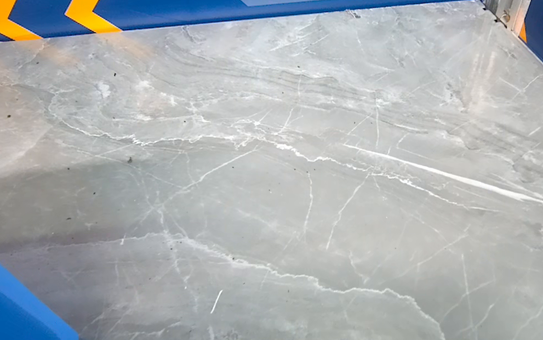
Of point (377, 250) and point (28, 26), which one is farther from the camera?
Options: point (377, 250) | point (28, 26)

point (28, 26)

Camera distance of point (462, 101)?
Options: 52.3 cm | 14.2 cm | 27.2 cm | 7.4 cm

27.2 cm

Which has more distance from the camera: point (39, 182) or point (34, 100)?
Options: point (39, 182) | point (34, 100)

point (34, 100)

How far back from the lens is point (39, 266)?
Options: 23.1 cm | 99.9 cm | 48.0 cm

23.1 cm

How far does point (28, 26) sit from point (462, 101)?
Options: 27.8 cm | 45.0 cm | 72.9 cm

45.0 cm

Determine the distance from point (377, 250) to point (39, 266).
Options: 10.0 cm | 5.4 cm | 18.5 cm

18.5 cm

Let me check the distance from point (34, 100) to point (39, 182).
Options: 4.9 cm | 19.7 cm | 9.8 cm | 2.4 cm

9.8 cm

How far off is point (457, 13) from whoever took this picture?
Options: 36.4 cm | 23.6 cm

36.4 cm

